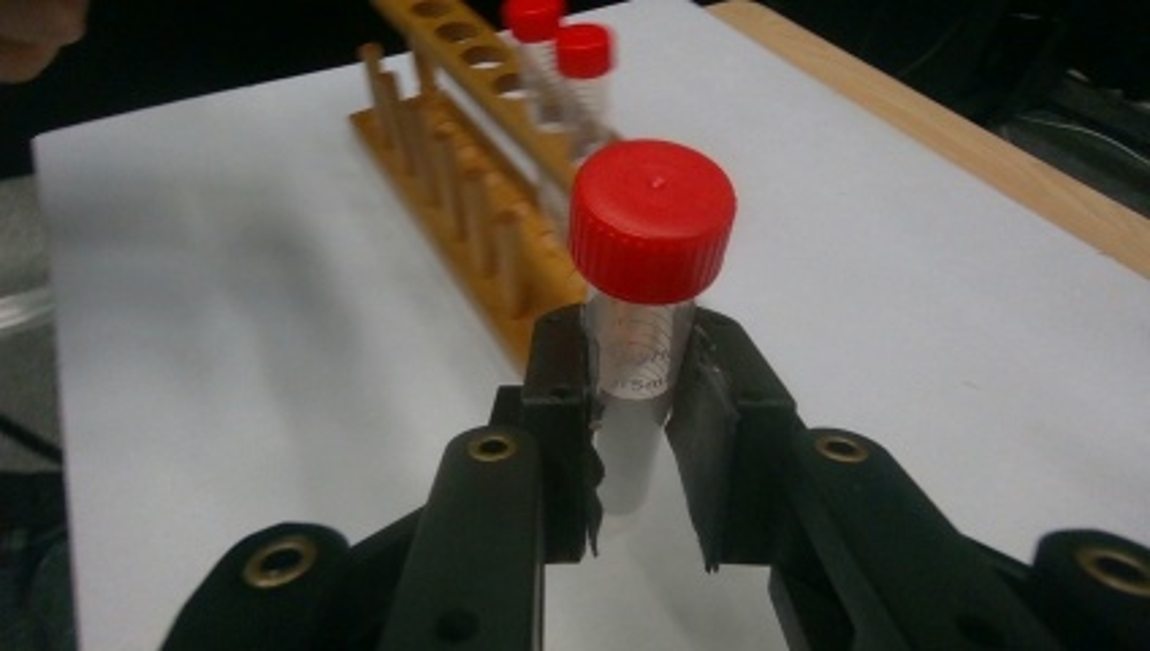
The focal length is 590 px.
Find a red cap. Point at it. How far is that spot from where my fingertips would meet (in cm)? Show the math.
Where the fingertips would meet: at (620, 359), depth ≈ 11.2 cm
Red cap: at (652, 196), depth ≈ 5.9 cm
Ahead = object depth - fingertip depth = 5.9 - 11.2 = -5.3 cm
Right of the fingertips ≈ -0.1 cm
Down from the fingertips ≈ -1.9 cm
Total distance = √(ahead² + right² + down²) = √((-5.3)² + (-0.1)² + (-1.9)²) = 5.6 cm
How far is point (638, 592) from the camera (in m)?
0.209
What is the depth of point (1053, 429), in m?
0.258
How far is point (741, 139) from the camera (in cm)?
39.3
